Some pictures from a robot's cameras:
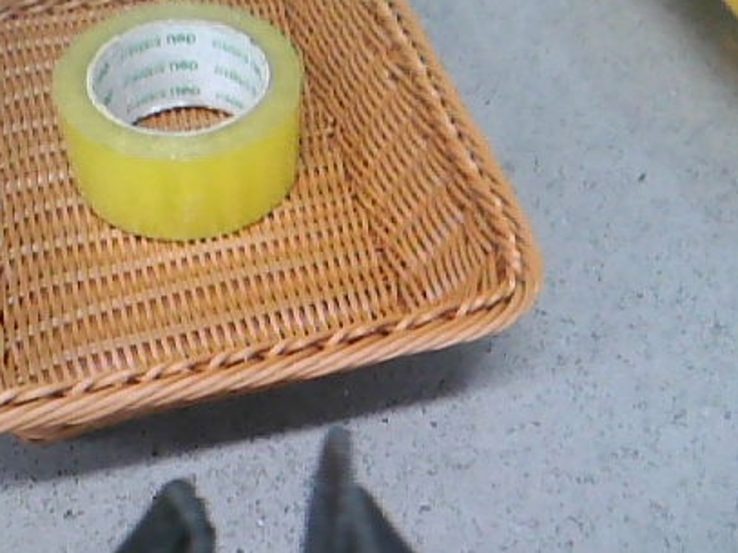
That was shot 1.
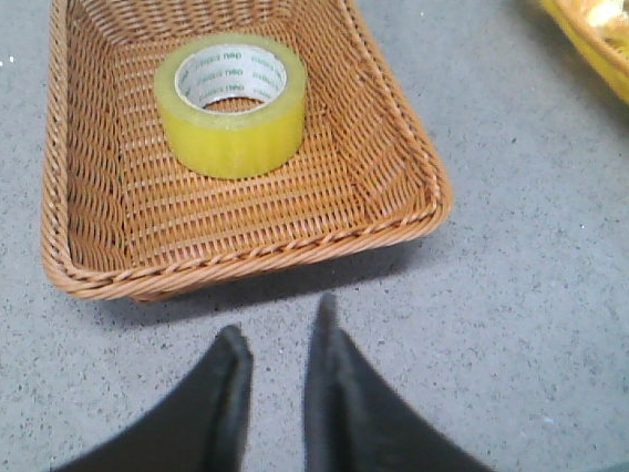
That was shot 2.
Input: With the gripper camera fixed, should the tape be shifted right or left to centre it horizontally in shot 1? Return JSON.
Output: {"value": "right"}
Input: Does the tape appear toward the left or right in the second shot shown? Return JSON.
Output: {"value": "left"}
